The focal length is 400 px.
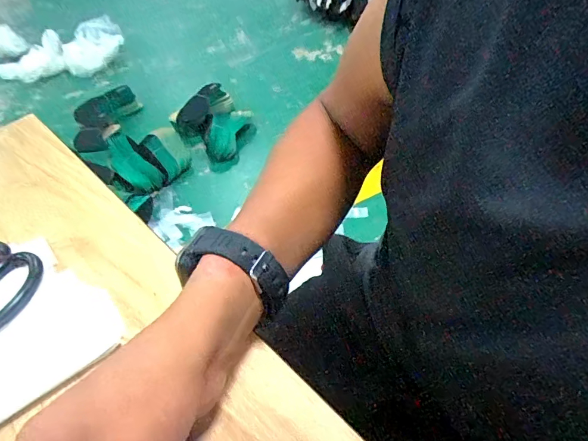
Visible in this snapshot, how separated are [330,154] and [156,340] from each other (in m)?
0.19

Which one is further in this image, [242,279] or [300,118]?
[300,118]

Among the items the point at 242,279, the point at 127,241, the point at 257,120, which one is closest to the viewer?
the point at 242,279

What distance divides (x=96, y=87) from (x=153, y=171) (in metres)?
0.53

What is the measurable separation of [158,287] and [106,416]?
5.20 inches

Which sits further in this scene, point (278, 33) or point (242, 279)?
point (278, 33)

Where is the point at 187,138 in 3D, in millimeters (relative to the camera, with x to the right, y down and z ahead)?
(-410, -317, 1537)

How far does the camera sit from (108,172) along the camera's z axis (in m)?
1.31

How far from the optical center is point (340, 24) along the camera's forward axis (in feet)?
6.35

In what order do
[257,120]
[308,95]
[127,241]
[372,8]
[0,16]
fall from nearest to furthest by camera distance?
[372,8]
[127,241]
[257,120]
[308,95]
[0,16]

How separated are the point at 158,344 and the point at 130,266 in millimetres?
140

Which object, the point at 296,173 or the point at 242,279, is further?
the point at 296,173

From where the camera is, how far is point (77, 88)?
1.64 m

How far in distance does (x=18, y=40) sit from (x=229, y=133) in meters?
1.28

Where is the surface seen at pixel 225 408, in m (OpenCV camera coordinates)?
(-0.041, 0.112, 0.238)

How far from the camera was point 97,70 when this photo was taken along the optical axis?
1.77m

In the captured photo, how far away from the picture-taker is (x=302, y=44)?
1.85 metres

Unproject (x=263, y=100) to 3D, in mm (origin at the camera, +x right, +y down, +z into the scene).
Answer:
(-123, -475, 1574)

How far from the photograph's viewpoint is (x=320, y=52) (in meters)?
1.80

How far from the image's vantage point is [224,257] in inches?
9.13

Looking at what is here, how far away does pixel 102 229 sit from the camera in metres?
0.34

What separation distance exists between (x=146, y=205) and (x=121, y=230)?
1051 mm

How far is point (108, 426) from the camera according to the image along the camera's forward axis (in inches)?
6.52
